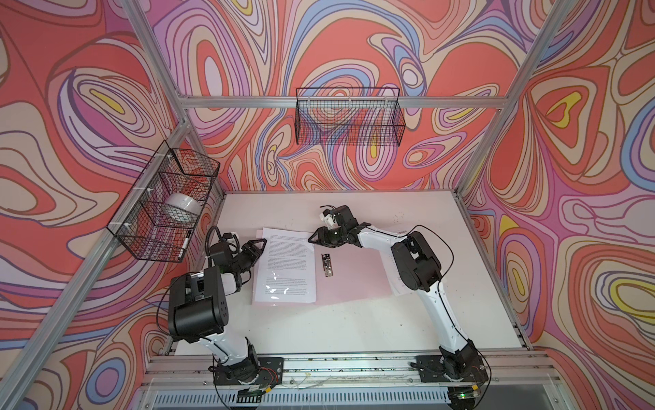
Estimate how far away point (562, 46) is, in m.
0.735
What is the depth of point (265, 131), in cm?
103.8
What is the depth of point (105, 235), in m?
0.613
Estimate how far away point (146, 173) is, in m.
0.753
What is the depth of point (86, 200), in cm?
57.6
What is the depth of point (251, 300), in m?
0.828
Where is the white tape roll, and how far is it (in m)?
(183, 207), 0.744 m
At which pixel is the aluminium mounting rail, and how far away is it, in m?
(163, 371), 0.755 m
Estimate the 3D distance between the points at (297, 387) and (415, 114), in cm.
103.3
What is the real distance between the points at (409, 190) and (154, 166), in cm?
107.8
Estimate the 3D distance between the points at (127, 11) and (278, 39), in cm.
41.5
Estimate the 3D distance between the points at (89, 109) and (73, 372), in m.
0.586
